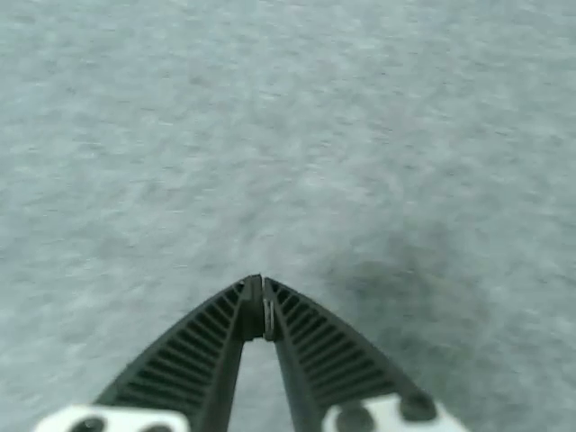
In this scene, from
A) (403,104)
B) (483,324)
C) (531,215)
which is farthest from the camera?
(403,104)

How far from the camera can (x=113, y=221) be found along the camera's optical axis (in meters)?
0.270

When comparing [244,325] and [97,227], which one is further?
[97,227]

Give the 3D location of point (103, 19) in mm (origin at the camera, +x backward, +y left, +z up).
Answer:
(-338, 151, 164)

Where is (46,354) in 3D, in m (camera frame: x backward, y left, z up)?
(-0.237, 0.139, -0.080)

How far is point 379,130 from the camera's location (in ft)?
1.006

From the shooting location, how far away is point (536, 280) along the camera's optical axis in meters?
0.267

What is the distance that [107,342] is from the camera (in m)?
0.241

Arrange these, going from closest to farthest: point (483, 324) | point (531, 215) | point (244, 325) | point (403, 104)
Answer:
point (244, 325) → point (483, 324) → point (531, 215) → point (403, 104)

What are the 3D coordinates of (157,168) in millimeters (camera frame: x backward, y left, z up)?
(-286, 91, 34)

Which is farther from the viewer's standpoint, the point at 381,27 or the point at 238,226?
the point at 381,27

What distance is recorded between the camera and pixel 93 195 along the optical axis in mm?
276

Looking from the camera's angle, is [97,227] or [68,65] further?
[68,65]

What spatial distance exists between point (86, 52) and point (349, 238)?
25.3 cm

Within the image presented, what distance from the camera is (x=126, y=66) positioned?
12.64 inches

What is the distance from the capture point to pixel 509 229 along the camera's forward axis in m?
0.280

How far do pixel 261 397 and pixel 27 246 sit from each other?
176 mm

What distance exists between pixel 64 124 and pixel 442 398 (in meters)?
0.312

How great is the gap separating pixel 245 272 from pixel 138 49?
205 millimetres

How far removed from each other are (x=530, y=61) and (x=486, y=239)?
0.565 feet

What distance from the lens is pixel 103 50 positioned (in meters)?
0.326

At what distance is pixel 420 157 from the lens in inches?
11.78

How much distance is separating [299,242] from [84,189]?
0.151 metres
